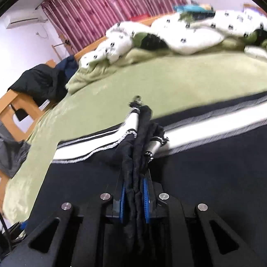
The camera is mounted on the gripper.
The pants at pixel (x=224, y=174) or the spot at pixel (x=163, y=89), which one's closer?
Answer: pants at pixel (x=224, y=174)
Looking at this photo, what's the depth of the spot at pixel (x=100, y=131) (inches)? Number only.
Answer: 10.5
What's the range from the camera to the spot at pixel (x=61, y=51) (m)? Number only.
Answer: 1.786
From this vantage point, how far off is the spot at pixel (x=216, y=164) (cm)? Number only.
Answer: 12.4
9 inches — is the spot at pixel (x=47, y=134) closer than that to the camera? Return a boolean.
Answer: false
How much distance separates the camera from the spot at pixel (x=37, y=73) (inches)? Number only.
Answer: 26.9
